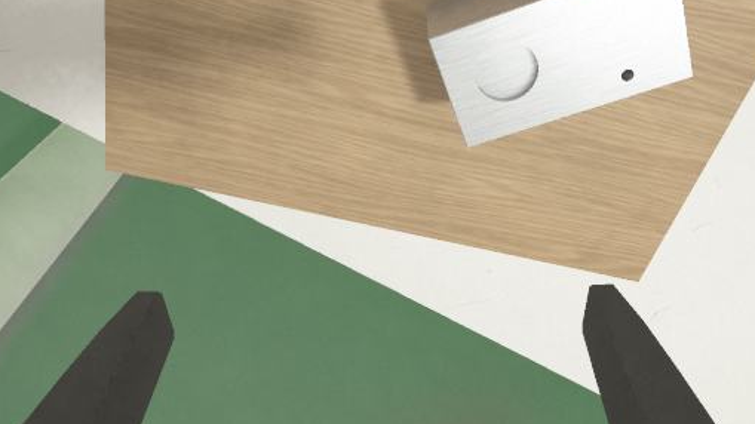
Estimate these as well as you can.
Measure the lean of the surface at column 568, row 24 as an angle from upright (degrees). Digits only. 90
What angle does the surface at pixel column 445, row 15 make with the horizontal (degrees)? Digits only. 90
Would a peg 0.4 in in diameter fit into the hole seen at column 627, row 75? no
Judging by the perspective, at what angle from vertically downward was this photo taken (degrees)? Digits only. 34
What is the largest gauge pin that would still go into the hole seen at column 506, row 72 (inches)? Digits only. 1.1
